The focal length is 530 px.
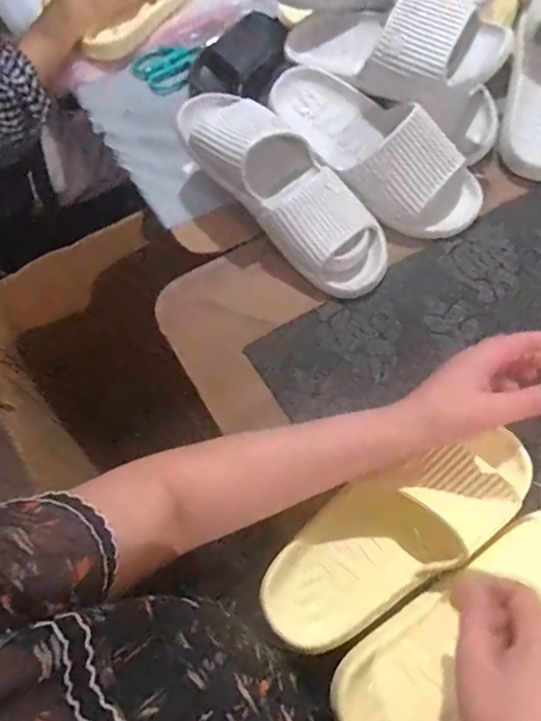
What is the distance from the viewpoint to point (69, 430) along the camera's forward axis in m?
0.710

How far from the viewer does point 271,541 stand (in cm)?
45.2

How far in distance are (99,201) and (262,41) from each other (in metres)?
0.412

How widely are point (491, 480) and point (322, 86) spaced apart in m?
0.470

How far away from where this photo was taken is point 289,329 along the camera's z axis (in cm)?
55.5

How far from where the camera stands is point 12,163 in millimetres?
829

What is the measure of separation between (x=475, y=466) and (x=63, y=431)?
1.701 ft

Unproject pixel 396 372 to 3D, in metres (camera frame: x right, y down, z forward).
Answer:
(0.128, 0.012, 0.534)

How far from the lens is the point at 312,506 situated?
461 millimetres

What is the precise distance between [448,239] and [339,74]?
23.1 centimetres

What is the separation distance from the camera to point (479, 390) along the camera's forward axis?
398 mm

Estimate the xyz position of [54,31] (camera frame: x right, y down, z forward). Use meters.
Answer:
(-0.281, -0.427, 0.682)

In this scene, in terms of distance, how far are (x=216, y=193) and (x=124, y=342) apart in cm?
23.9

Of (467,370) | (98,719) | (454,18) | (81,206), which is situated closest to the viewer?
(98,719)

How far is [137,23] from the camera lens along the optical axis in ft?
2.420

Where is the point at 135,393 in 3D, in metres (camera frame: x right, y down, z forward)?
(-0.191, 0.047, 0.742)

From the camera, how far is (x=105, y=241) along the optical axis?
66.8 cm

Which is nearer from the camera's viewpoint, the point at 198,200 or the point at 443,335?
the point at 443,335

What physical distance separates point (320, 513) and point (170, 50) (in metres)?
0.650

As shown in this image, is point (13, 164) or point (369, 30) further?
point (13, 164)

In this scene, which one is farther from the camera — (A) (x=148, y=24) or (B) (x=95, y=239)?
(A) (x=148, y=24)

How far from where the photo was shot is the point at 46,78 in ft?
2.231

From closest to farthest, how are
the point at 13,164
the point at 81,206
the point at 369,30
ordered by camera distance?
the point at 369,30 < the point at 13,164 < the point at 81,206
